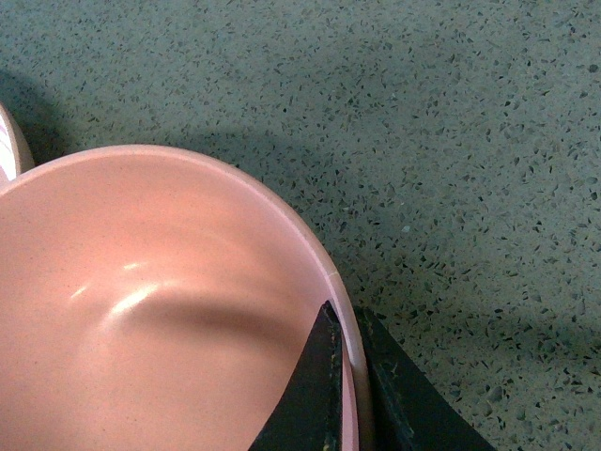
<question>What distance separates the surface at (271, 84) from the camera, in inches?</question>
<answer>6.6 in</answer>
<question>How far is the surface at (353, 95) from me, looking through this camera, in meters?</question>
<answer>0.156 m</answer>
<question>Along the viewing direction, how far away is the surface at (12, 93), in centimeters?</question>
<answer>21.0 cm</answer>
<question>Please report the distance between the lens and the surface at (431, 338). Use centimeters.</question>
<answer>12.6 cm</answer>
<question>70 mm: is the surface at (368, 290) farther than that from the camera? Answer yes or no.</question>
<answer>Yes</answer>
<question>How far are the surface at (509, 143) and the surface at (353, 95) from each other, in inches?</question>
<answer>2.5 in</answer>
